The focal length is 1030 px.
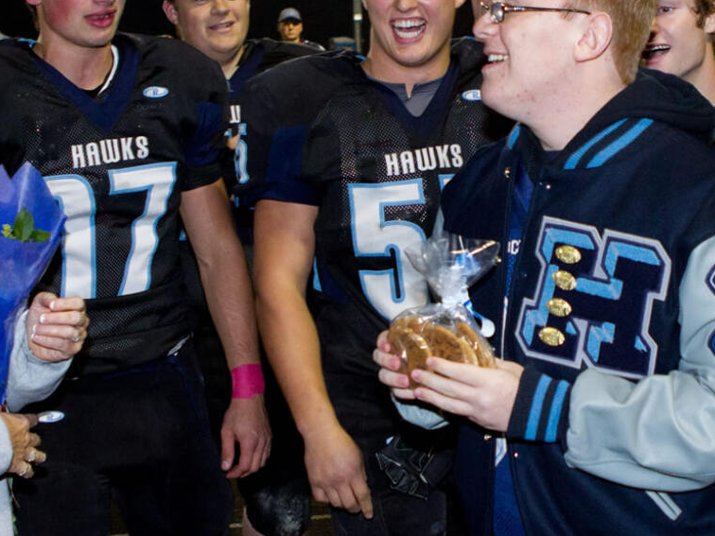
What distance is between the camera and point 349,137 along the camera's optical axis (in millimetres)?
3148

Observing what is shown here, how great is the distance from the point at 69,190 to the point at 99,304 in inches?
14.7

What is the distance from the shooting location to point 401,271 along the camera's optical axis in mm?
3129

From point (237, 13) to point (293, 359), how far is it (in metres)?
2.79

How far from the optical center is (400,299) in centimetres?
313

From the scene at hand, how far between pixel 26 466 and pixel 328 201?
1.21 m

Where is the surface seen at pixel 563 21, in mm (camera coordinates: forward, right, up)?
(2069, 421, 505)

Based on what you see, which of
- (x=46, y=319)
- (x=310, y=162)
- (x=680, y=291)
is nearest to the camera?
(x=680, y=291)

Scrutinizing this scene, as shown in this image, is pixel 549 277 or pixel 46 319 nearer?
pixel 549 277

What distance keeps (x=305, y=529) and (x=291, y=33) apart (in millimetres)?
8433

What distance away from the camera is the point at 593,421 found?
72.5 inches

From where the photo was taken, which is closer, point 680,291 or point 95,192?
point 680,291

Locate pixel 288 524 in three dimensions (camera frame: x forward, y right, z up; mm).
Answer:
(3886, -251, -946)

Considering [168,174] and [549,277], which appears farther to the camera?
[168,174]

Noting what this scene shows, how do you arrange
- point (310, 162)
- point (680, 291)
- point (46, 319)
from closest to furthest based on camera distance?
point (680, 291), point (46, 319), point (310, 162)

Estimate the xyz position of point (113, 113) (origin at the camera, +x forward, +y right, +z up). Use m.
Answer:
(3.33, -0.78, 0.49)

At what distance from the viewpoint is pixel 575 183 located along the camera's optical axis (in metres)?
2.03

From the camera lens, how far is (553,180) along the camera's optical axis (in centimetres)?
208

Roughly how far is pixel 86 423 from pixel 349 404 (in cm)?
80

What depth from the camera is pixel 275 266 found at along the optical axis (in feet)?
10.3

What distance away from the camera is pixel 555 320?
205 cm

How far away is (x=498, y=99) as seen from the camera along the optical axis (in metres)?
2.14

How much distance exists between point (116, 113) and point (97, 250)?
44 centimetres
